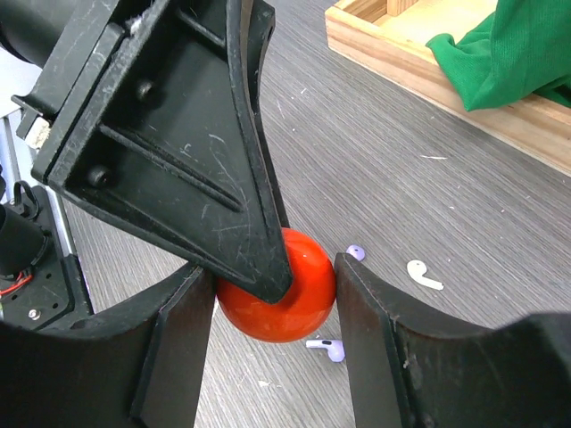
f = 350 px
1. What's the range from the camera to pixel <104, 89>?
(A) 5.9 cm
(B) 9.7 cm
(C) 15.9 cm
(B)
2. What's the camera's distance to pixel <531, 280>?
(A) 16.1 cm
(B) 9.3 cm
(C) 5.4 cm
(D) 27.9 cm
(D)
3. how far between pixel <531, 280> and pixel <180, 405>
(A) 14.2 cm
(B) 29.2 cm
(B)
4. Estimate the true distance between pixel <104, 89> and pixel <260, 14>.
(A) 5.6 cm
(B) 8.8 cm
(B)
